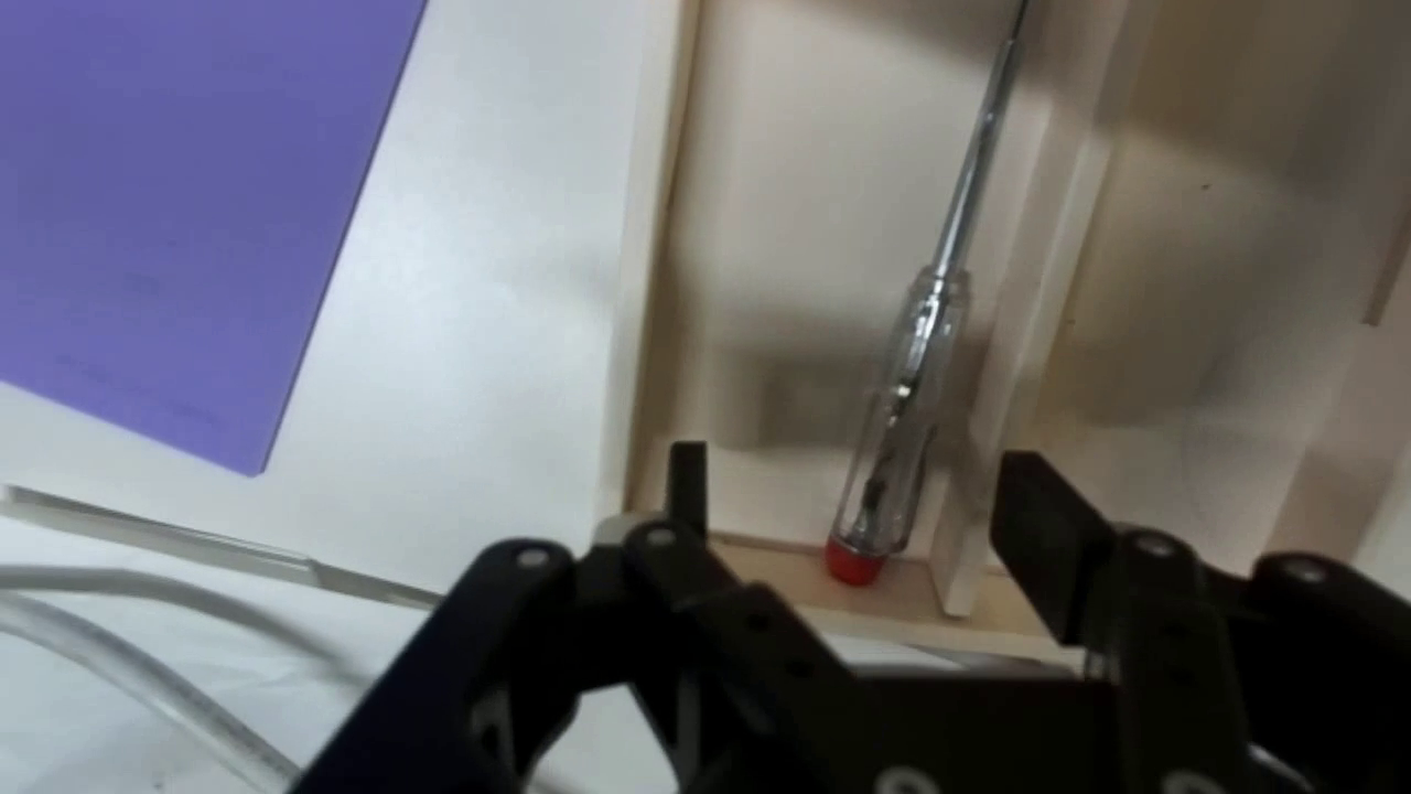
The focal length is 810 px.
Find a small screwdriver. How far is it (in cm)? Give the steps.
Location: (916, 375)
Endpoints: (854, 585), (1017, 56)
Apparent size = sqrt((1017 - 854)**2 + (585 - 56)**2) = 554 px
Real size ~ 13.0 cm
Depth = focal length * real size / apparent size = 810 * 13.0 / 554 = 19.0 cm
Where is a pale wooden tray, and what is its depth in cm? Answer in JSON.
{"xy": [638, 330], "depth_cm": 18.1}
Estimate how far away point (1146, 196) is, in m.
0.188
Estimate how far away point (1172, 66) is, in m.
0.178
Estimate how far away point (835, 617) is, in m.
0.201
